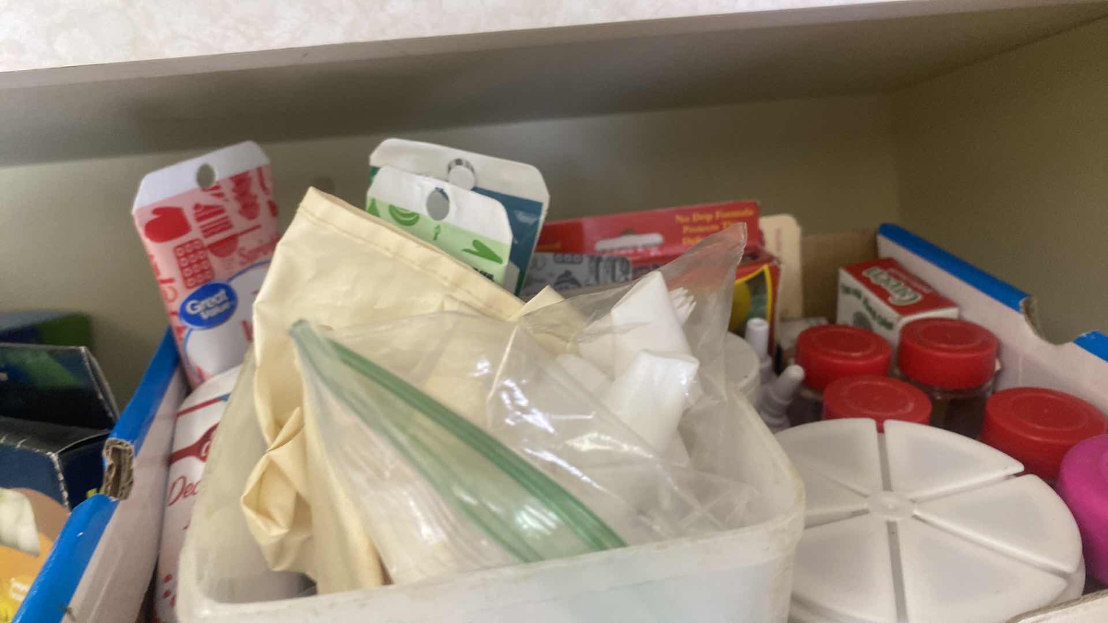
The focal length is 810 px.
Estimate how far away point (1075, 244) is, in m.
0.311
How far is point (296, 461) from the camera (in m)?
0.199
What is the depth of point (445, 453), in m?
0.165
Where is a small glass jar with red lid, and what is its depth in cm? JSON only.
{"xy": [950, 369], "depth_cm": 29.9}
